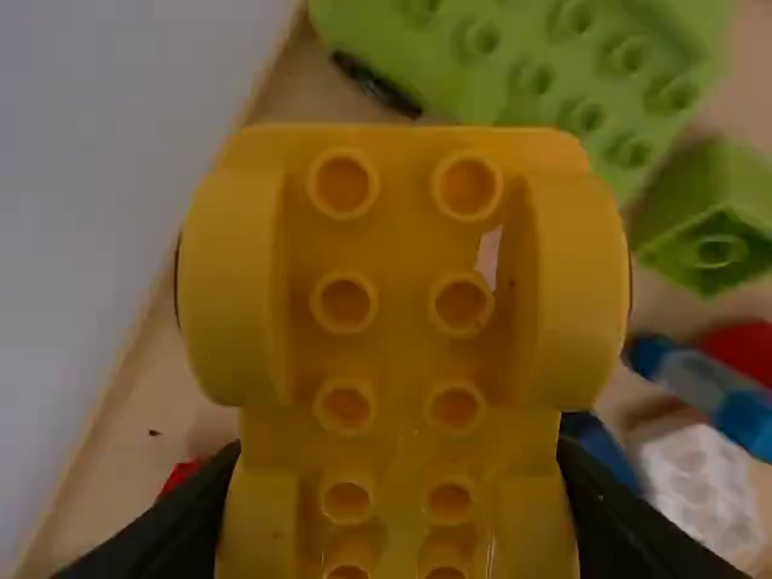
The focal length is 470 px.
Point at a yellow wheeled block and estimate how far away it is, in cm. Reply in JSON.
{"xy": [403, 294], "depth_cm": 7.0}
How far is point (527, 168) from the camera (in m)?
0.07
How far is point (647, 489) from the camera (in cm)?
17.2
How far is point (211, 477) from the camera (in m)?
0.08
